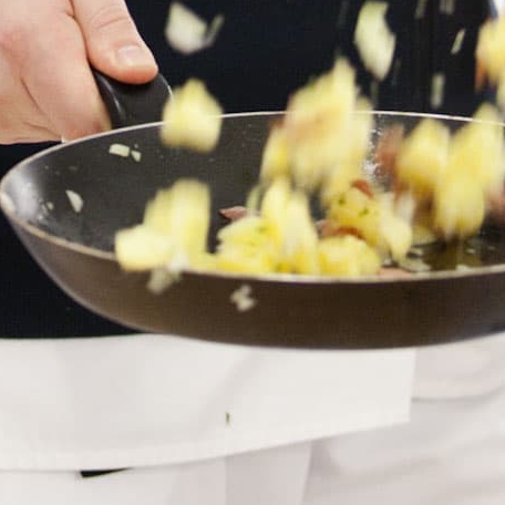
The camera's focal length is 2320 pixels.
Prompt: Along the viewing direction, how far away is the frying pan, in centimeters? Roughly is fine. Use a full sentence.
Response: Seen from the camera, the frying pan lies at a depth of 87 cm.

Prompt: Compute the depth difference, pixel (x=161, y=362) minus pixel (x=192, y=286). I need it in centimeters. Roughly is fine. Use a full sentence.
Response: The offset in depth of pixel (x=161, y=362) relative to pixel (x=192, y=286) is 30 cm.

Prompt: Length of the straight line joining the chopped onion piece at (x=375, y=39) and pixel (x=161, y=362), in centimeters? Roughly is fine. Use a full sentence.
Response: The distance of the chopped onion piece at (x=375, y=39) from pixel (x=161, y=362) is about 20 cm.

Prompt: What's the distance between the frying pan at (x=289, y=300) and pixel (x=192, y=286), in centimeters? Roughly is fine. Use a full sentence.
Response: The real-world distance between the frying pan at (x=289, y=300) and pixel (x=192, y=286) is approximately 4 cm.

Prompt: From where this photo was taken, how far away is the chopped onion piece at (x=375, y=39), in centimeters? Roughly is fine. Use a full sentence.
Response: From the viewpoint of this photo, the chopped onion piece at (x=375, y=39) is 118 cm away.

